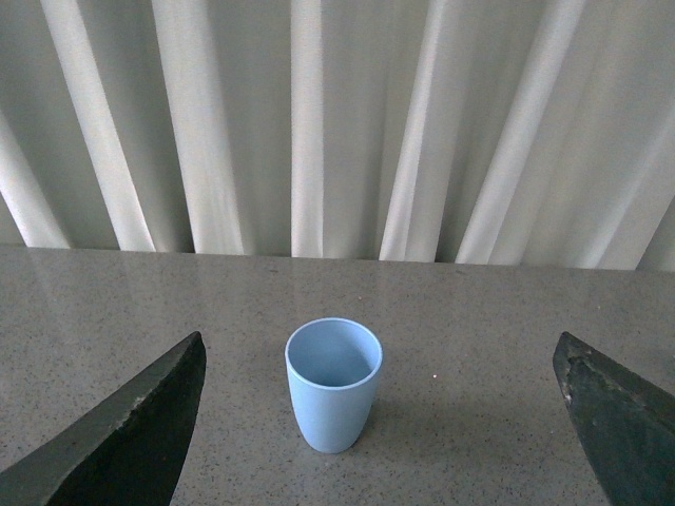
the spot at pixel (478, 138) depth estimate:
0.575 metres
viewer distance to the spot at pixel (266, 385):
0.446 metres
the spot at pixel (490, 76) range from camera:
0.529 metres
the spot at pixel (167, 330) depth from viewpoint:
0.514 metres
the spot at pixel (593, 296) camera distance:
0.593 metres
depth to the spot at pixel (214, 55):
0.485 metres
